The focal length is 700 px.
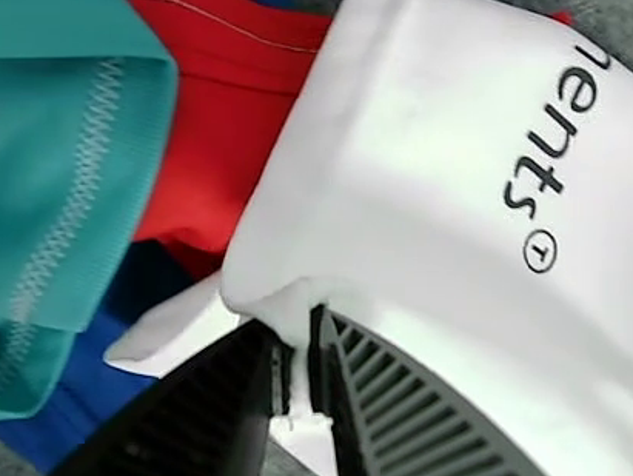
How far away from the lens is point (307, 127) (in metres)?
0.156

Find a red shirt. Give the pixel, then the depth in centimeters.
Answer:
[208,68], 15.0 centimeters

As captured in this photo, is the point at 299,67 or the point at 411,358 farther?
the point at 299,67

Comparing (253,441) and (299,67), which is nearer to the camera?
(253,441)

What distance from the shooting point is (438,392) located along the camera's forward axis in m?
0.107

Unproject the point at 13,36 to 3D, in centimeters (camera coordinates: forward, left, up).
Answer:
(13.5, 5.9, 3.9)

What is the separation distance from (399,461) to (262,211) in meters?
0.073

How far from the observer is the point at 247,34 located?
15.6cm

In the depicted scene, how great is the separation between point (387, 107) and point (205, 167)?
44 millimetres

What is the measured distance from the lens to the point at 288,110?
0.160 metres

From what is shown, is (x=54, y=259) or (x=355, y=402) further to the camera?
(x=54, y=259)

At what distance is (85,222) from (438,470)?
0.096m

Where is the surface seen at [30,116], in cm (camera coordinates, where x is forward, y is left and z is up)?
(14.6, 6.0, 2.5)

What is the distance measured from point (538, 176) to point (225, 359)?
96 millimetres

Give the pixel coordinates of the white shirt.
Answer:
[501, 315]

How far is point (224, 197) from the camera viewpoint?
156mm

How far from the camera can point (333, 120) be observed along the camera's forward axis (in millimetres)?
156

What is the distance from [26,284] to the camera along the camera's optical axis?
15.5 cm

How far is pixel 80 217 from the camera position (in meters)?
0.152
